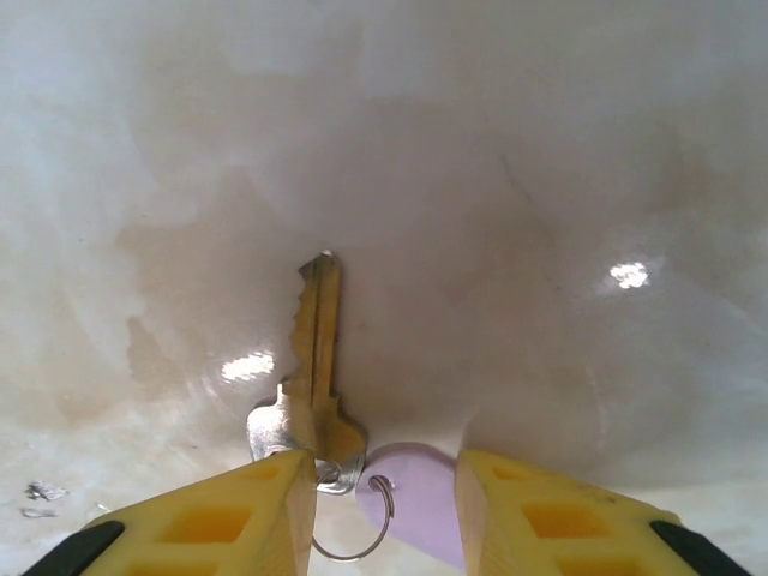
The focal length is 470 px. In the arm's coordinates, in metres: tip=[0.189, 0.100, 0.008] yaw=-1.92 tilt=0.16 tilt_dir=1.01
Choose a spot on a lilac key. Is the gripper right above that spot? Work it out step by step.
Lilac key: at (420, 473)
Going straight down, the gripper lands at: (389, 461)
Error right in the image ~ 0.007 m
Error up in the image ~ -0.002 m
Image right, in the arm's axes = (cos(yaw), sin(yaw)) = (cos(-1.92), sin(-1.92)) = (-0.342, -0.940)
Image up, in the arm's axes = (-sin(yaw), cos(yaw)) = (0.940, -0.342)
Move = error right * image right + error up * image up = 0.007 * (-0.342, -0.940) + (-0.002) * (0.940, -0.342) = (-0.004, -0.006) m
Target = tip + move = (0.189, 0.100) + (-0.004, -0.006) = (0.185, 0.094) m
Distance to move = sqrt((-0.004)**2 + (-0.006)**2) = 0.007 m
Lined up (within 0.02 m)? 0.007 < 0.02, so yes
